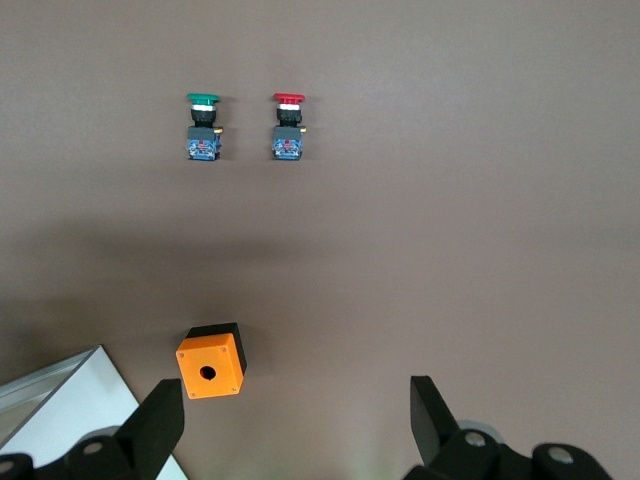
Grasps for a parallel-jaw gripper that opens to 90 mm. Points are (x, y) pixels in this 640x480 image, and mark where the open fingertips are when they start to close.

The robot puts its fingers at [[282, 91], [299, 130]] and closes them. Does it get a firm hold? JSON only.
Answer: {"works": false, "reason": "finger_hits_object"}

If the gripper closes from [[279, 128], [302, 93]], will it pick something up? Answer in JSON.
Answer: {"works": false, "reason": "finger_hits_object"}

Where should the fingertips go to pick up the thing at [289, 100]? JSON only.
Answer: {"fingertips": [[267, 126], [312, 128]]}

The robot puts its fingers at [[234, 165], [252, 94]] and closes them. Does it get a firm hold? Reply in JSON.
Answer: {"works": false, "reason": "misses"}

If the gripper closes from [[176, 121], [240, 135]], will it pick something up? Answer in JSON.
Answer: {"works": true}

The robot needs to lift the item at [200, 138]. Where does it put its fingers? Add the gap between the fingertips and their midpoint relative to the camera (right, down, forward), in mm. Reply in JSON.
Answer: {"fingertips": [[185, 125], [231, 129]], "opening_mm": 57, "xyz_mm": [-143, -143, 483]}

